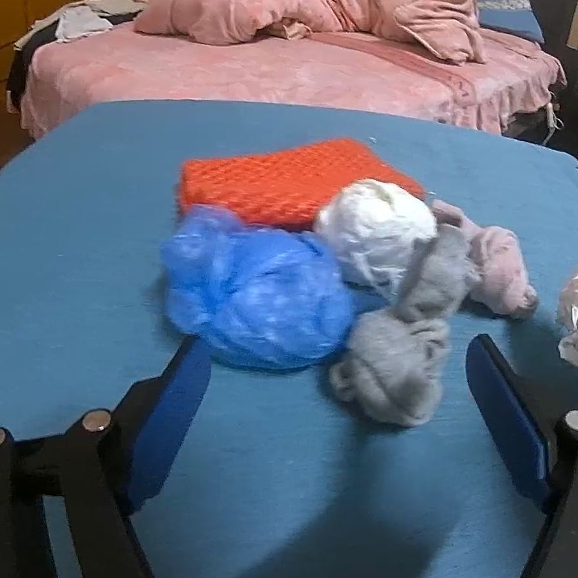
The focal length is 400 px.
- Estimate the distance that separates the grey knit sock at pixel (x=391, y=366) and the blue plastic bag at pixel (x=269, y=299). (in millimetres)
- That's roughly 55 millimetres.
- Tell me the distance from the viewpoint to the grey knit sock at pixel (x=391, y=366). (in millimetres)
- 140 millimetres.
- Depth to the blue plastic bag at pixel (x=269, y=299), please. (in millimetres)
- Close to 159 millimetres.
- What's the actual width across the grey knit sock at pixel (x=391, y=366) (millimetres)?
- About 38 millimetres across.
